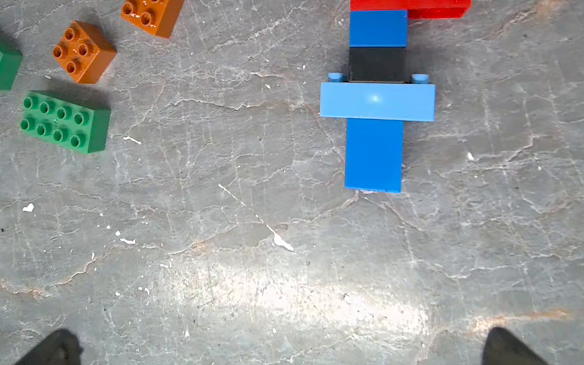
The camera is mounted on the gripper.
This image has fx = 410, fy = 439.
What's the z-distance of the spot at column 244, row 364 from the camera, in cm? Somewhere near 32 centimetres.
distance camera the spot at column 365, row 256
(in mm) The camera is 281 millimetres from the spot at column 365, row 256.
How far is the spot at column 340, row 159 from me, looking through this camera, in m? Somewhere near 0.27 metres.
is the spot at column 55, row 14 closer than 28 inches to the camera Yes.
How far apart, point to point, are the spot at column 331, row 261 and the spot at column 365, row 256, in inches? ~1 inch
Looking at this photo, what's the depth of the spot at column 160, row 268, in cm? 32 centimetres, roughly.
